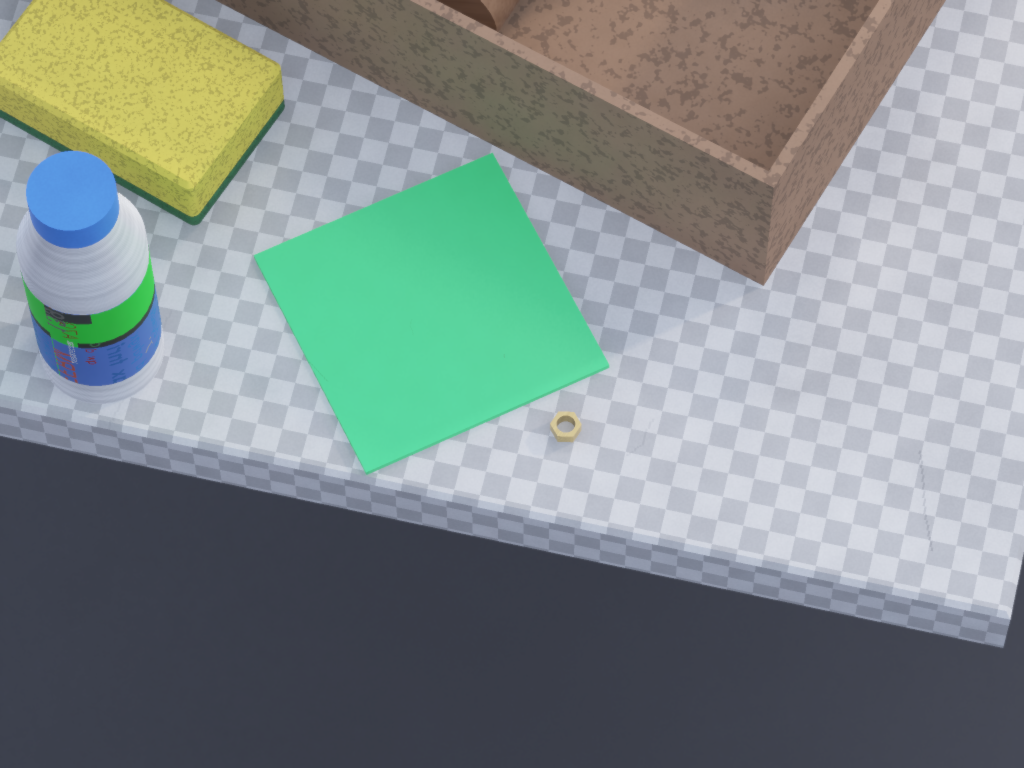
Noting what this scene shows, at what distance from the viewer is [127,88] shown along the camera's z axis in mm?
1591

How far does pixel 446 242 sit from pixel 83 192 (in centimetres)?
17.1

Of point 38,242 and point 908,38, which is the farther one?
point 908,38

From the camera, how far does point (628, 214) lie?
1.602 m

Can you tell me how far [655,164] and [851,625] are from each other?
0.811 metres

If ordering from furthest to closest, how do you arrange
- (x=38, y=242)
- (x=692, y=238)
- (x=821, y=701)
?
(x=821, y=701), (x=692, y=238), (x=38, y=242)

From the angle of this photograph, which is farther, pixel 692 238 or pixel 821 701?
pixel 821 701

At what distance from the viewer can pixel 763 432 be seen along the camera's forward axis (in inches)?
61.64

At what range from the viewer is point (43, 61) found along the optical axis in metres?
1.596

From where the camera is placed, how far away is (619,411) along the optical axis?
1.569 meters

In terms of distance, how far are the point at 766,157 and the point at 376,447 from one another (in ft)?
0.595

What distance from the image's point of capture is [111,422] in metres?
1.568

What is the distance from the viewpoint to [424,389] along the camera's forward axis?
1571 millimetres

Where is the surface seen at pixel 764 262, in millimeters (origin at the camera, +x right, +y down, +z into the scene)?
(90, -43, 1574)

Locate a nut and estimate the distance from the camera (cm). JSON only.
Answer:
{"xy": [565, 418], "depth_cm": 156.5}

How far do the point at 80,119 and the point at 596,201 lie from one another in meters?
0.188

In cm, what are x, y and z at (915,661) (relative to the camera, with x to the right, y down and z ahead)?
(21.1, 14.5, 232.3)

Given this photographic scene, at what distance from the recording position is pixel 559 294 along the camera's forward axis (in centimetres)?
158.7
